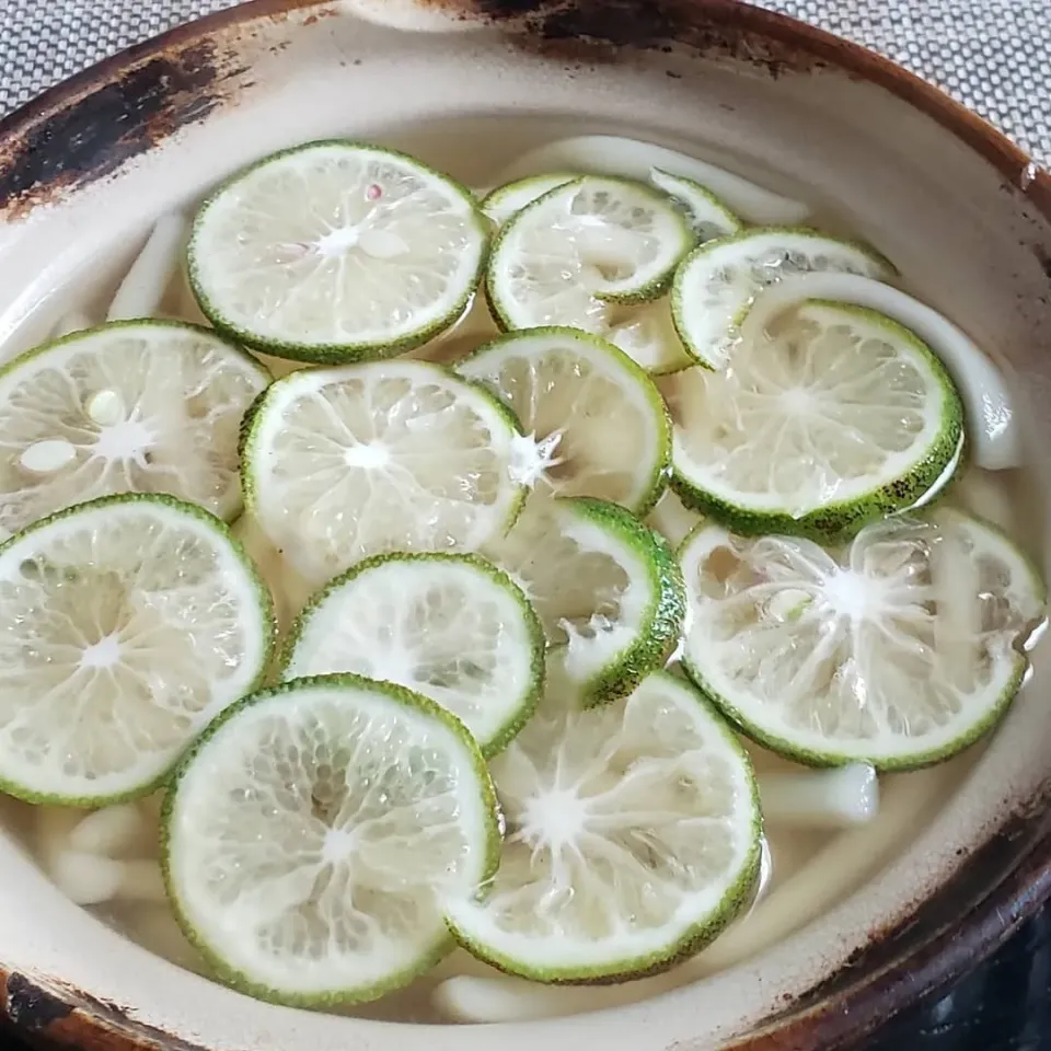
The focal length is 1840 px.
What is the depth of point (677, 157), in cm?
28.8
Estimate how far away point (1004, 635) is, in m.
0.246
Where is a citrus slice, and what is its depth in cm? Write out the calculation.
Pixel: (326, 840)
Opposite edges: (205, 955), (454, 718)
Size in the image = √((454 - 205)² + (955 - 718)²) = 344 px
True size ≈ 4.2 cm
Depth = focal length · true size / size in the image = 1840 · 4.2 / 344 = 22.5 cm
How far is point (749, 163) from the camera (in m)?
0.287
